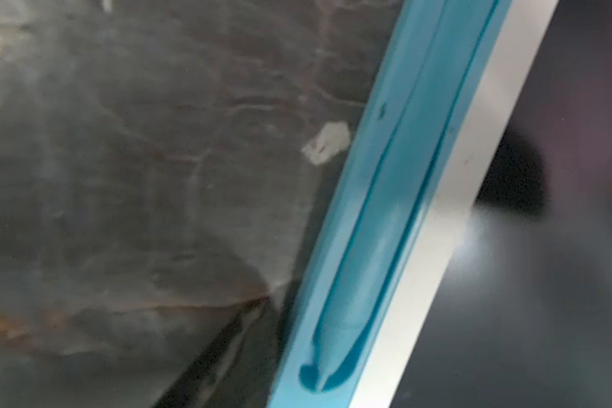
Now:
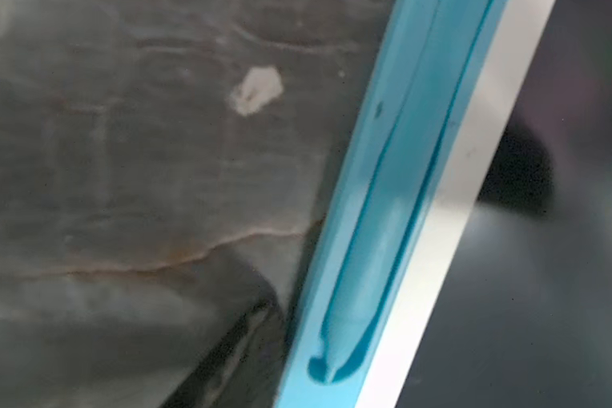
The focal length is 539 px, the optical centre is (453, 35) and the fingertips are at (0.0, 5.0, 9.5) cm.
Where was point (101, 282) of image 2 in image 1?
[179, 317]
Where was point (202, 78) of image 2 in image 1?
[283, 132]
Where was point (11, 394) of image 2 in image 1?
out of view
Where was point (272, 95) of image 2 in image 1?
[341, 147]
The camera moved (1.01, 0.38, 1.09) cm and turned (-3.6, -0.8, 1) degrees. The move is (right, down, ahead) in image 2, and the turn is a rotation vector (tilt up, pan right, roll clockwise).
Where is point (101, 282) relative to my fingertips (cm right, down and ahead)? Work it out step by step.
Match in image 1: (179, 317)
Lens distortion: small
Without the rotation = (179, 317) rotated by (3.6, 0.8, -1) degrees = (201, 278)
Parallax in x = 201 − 101 = 100 px
Pixels from centre = 201 − 453 = -252 px
Depth = (focal length × move right − pixels from centre × move ahead) / parallax = (539 × 1.01 − (-252) × 1.09) / 100 = (544.39 − (-274.68)) / 100 = 819.07 / 100 = 8.2 cm
Right of the camera ≈ -5.4 cm
Down from the camera ≈ 3.5 cm
From the fingertips = (right, down, depth) − fingertips = (-5.4, 3.5, 8.2) − (0.0, 5.0, 9.5) = (-5.4, -1.5, -1.3) cm
Would the fingertips close on that exact spot? no
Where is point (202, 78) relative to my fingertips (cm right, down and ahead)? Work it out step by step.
Match in image 1: (283, 132)
Lens distortion: small
Without the rotation = (283, 132) rotated by (3.6, 0.8, -1) degrees = (294, 100)
Parallax in x = 294 − 202 = 92 px
Pixels from centre = 294 − 453 = -159 px
Depth = (focal length × move right − pixels from centre × move ahead) / parallax = (539 × 1.01 − (-159) × 1.09) / 92 = (544.39 − (-173.31)) / 92 = 717.7 / 92 = 7.8 cm
Right of the camera = (x − centre x) × depth / focal length = (202 − 453) × 7.8 / 539 = -3.6 cm
Down from the camera = (y − centre y) × depth / focal length = (78 − 35) × 7.8 / 539 = 0.6 cm
From the fingertips = (right, down, depth) − fingertips = (-3.6, 0.6, 7.8) − (0.0, 5.0, 9.5) = (-3.6, -4.4, -1.7) cm
Would the fingertips close on that exact spot? no
